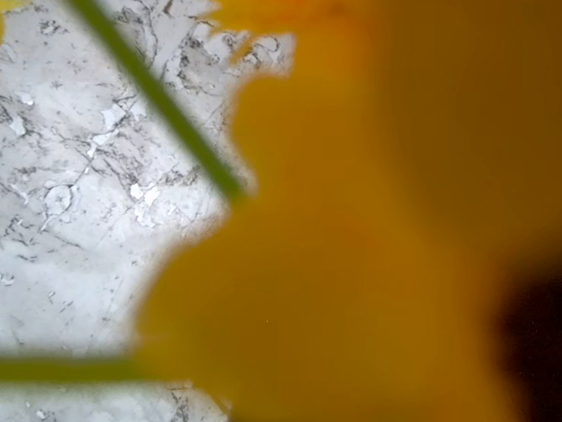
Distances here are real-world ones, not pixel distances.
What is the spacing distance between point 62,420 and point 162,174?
0.10m

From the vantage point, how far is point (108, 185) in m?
0.17

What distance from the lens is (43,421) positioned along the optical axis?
7.83 inches

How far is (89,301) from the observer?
0.18 meters

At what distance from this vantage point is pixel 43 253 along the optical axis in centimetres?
18.0

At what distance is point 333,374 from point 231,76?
10.9cm

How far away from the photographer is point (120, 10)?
0.509 ft

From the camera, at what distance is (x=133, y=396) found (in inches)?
7.74

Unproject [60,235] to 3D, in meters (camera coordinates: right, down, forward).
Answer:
(-0.082, 0.007, 0.178)

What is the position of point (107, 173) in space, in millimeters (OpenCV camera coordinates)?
(-64, -14, 172)

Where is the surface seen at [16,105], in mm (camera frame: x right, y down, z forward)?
(-95, -36, 164)

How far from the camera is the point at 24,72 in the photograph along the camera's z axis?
16.1 cm

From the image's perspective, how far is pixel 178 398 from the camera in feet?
0.65

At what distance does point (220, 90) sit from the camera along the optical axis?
0.538ft
